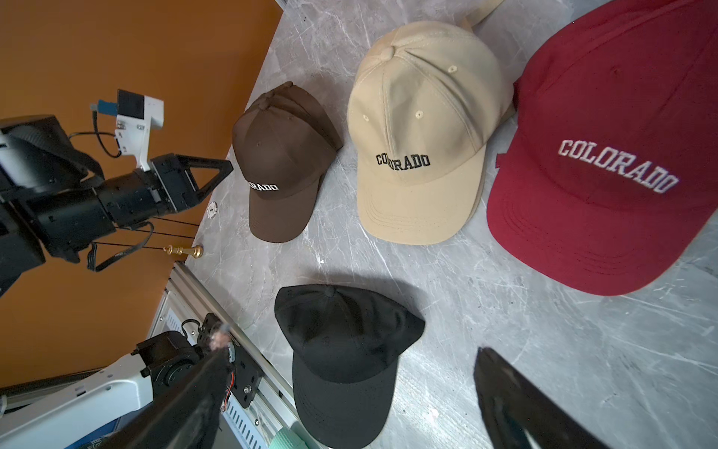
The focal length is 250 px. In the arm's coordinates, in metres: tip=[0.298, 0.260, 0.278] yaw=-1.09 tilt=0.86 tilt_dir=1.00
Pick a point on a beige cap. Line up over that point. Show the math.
Beige cap: pixel (432, 92)
Spot straight below the gripper: (458, 313)
Error right in the image ≈ 0.011 m (measured in the arm's xy plane; from this camera angle, the point appears left of the landing spot)
Error up in the image ≈ 0.219 m
Image right, in the arm's axes = (cos(yaw), sin(yaw)) = (cos(-1.09), sin(-1.09)) = (0.462, -0.887)
Image up, in the arm's axes = (-sin(yaw), cos(yaw)) = (0.887, 0.462)
Move = error right × image right + error up × image up = 0.011 × (0.462, -0.887) + 0.219 × (0.887, 0.462) = (0.199, 0.091) m
Goal = tip + move = (0.298, 0.260) + (0.199, 0.091) = (0.497, 0.351) m
Distance to move = √(0.199² + 0.091²) = 0.219 m
Already lined up (within 0.02 m)? 0.219 ≥ 0.02, so no
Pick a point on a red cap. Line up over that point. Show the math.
Red cap: pixel (604, 197)
Spot straight below the gripper: (458, 313)
Error right in the image ≈ 0.139 m
Error up in the image ≈ 0.100 m
Image right, in the arm's axes = (cos(yaw), sin(yaw)) = (cos(-1.09), sin(-1.09)) = (0.462, -0.887)
Image up, in the arm's axes = (-sin(yaw), cos(yaw)) = (0.887, 0.462)
Move = error right × image right + error up × image up = 0.139 × (0.462, -0.887) + 0.100 × (0.887, 0.462) = (0.153, -0.077) m
Goal = tip + move = (0.298, 0.260) + (0.153, -0.077) = (0.451, 0.183) m
Distance to move = √(0.153² + (-0.077)²) = 0.171 m
Already lined up (within 0.02 m)? 0.171 ≥ 0.02, so no
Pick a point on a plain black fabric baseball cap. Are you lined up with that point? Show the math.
Plain black fabric baseball cap: pixel (347, 329)
Spot straight below the gripper: (458, 313)
Error right in the image ≈ -0.117 m
Error up in the image ≈ -0.018 m
Image right, in the arm's axes = (cos(yaw), sin(yaw)) = (cos(-1.09), sin(-1.09)) = (0.462, -0.887)
Image up, in the arm's axes = (-sin(yaw), cos(yaw)) = (0.887, 0.462)
Move = error right × image right + error up × image up = -0.117 × (0.462, -0.887) + (-0.018) × (0.887, 0.462) = (-0.070, 0.095) m
Goal = tip + move = (0.298, 0.260) + (-0.070, 0.095) = (0.228, 0.355) m
Distance to move = √((-0.070)² + 0.095²) = 0.118 m
Lined up (within 0.02 m)? 0.118 ≥ 0.02, so no
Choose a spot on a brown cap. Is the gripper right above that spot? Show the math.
Brown cap: pixel (285, 136)
Spot straight below the gripper: (458, 313)
Error right in the image ≈ -0.201 m
Error up in the image ≈ 0.232 m
Image right, in the arm's axes = (cos(yaw), sin(yaw)) = (cos(-1.09), sin(-1.09)) = (0.462, -0.887)
Image up, in the arm's axes = (-sin(yaw), cos(yaw)) = (0.887, 0.462)
Move = error right × image right + error up × image up = -0.201 × (0.462, -0.887) + 0.232 × (0.887, 0.462) = (0.113, 0.285) m
Goal = tip + move = (0.298, 0.260) + (0.113, 0.285) = (0.411, 0.545) m
Distance to move = √(0.113² + 0.285²) = 0.307 m
Lined up (within 0.02 m)? 0.307 ≥ 0.02, so no
